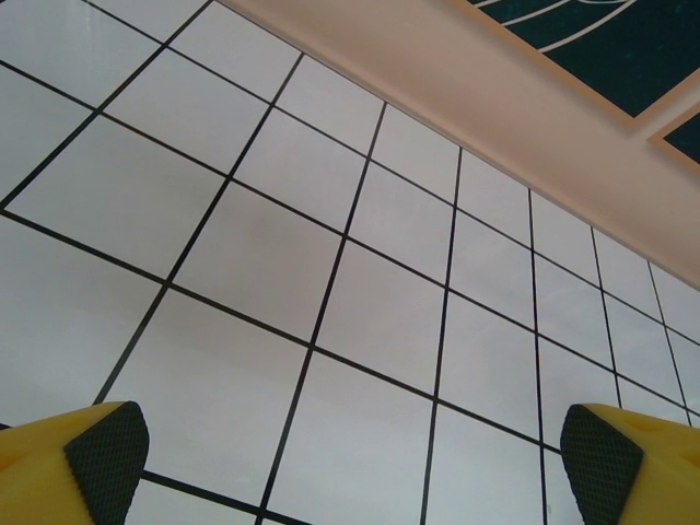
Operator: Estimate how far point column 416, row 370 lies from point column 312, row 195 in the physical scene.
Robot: 16 centimeters
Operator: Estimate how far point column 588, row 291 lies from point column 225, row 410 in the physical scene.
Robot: 40 centimeters
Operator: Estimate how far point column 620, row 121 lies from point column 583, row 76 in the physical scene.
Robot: 7 centimeters
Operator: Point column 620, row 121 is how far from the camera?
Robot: 46 centimeters
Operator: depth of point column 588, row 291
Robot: 46 centimeters
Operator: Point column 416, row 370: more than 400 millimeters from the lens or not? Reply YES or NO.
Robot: NO
